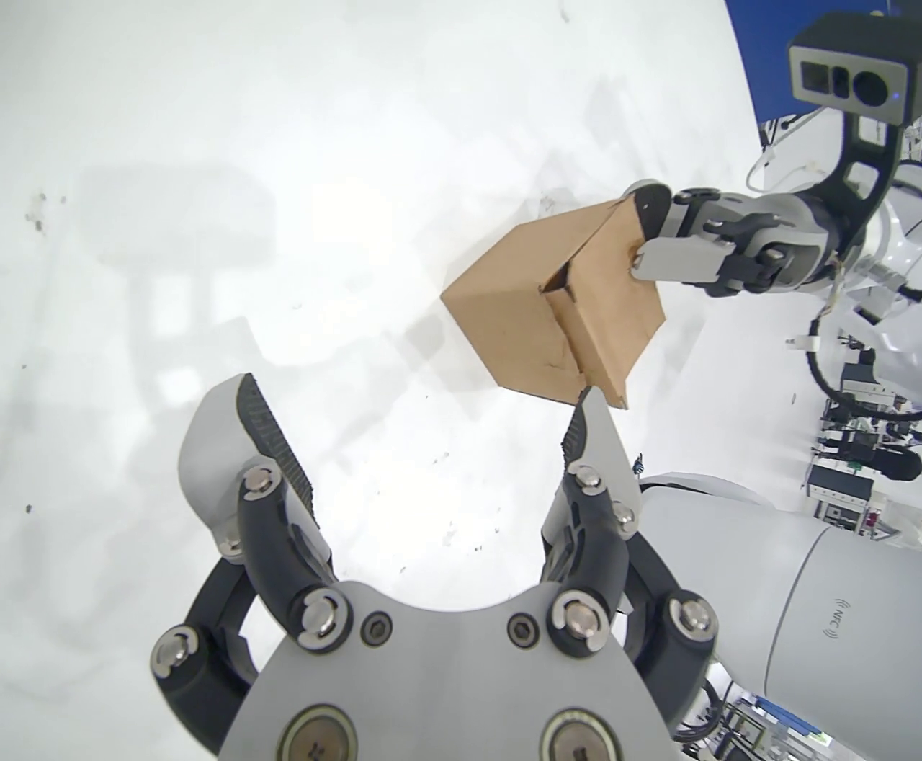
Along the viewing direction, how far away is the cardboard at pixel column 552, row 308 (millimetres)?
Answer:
160 mm.
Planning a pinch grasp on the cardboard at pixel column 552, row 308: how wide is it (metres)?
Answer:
0.128 m.
